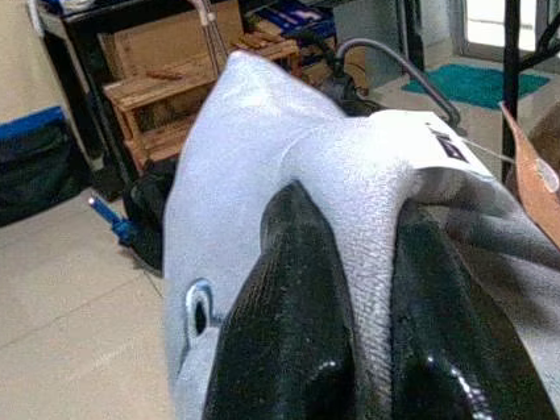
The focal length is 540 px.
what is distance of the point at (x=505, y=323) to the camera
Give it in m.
About 0.06 m.
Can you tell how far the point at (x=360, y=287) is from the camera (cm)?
About 7 cm.
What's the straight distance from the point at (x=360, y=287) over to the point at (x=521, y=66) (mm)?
About 1160 mm.
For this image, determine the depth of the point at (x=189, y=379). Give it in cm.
About 13 cm.
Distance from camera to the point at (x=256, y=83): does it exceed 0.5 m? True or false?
False.
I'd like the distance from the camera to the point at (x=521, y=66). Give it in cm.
About 107 cm.
